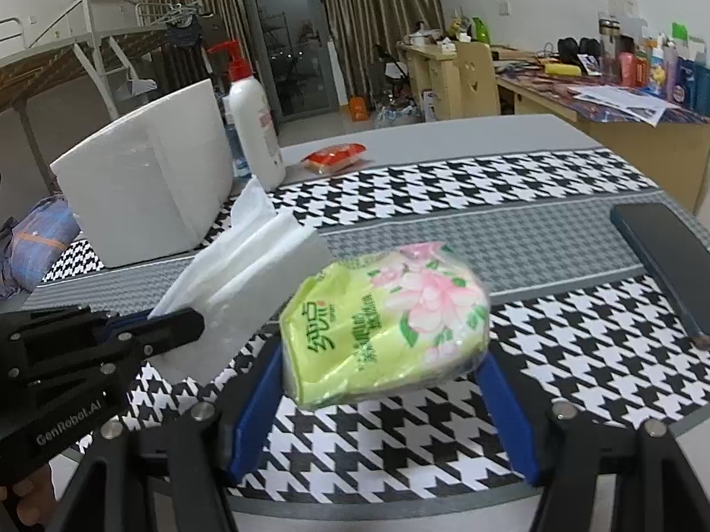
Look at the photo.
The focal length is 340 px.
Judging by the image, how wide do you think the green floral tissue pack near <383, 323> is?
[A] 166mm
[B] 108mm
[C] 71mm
[C]
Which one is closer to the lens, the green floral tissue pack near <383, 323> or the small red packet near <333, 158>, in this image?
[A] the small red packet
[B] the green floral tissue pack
[B]
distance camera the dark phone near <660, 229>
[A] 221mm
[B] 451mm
[A]
